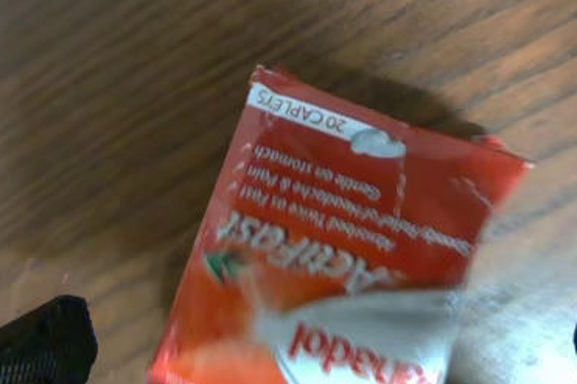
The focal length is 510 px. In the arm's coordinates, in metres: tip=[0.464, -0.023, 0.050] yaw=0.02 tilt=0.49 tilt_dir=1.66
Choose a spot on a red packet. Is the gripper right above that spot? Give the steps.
Red packet: at (358, 196)
Where the gripper would land: (322, 290)
Error right in the picture ≈ 0.007 m
Error up in the picture ≈ 0.022 m
Picture right, in the arm's axes = (cos(yaw), sin(yaw)) = (cos(0.02), sin(0.02)) = (1.000, 0.020)
Picture up, in the arm's axes = (-sin(yaw), cos(yaw)) = (-0.020, 1.000)
Move = error right · picture right + error up · picture up = 0.007 · (1.000, 0.020) + 0.022 · (-0.020, 1.000) = (0.007, 0.022) m
New position = tip + move = (0.464, -0.023) + (0.007, 0.022) = (0.471, -0.001) m
Distance to move = √(0.007² + 0.022²) = 0.023 m
Lined up (within 0.02 m)? 0.023 ≥ 0.02, so no
